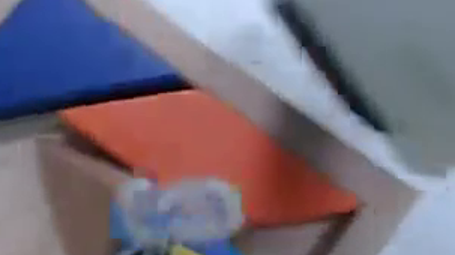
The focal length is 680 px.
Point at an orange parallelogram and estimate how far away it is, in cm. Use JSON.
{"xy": [206, 150], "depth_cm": 16.1}
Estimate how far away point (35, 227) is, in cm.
16.7
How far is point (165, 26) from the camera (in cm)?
17.2
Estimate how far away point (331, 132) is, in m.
0.160
